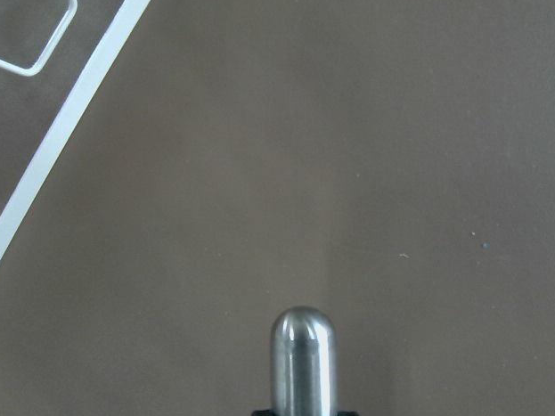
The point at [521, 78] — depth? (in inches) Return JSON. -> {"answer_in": 7.3}
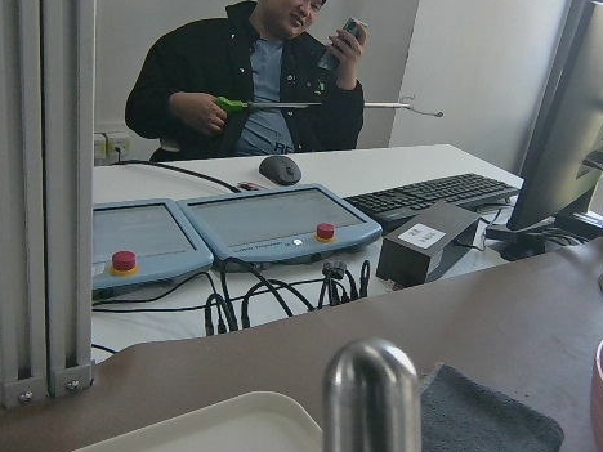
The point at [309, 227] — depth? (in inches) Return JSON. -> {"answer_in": 39.0}
